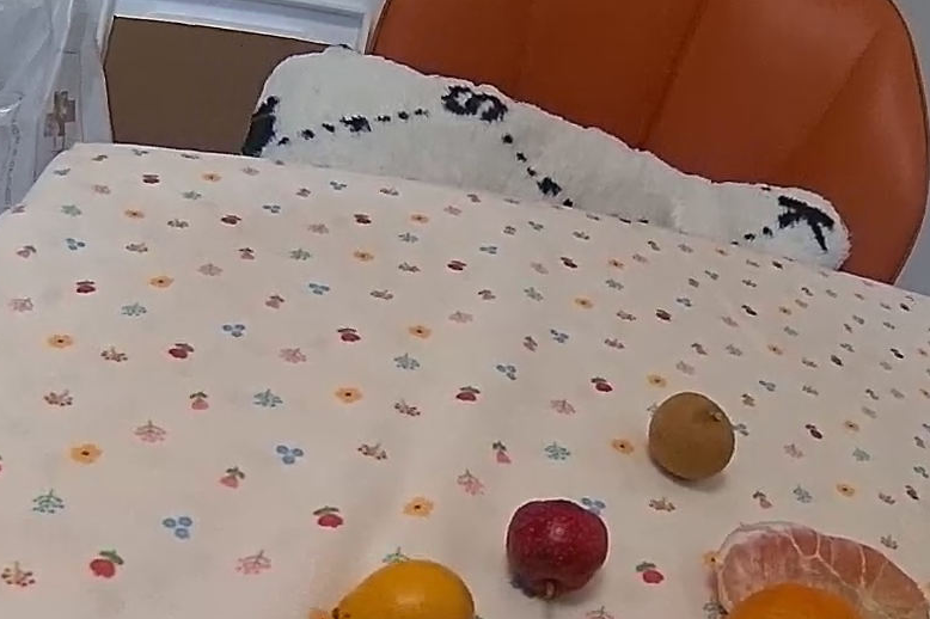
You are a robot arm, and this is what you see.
Input: Where in the image can you see the white cushion? Write 'N/A' for anything that's not in the picture.
Output: (536,148)
Input: Find the brown round fruit. Give the pixel, then the depth in meters. Write 'N/A' for anything that's not in the picture.
Output: (691,437), 0.263 meters
Input: How far should the jaws open to grab the red fruit at (556,545), in meters? Write 'N/A' for anything that's not in the picture.
Output: 0.025
Input: Where in the image can you see the flowered tablecloth? Write 'N/A' for anything that's not in the picture.
Output: (177,387)
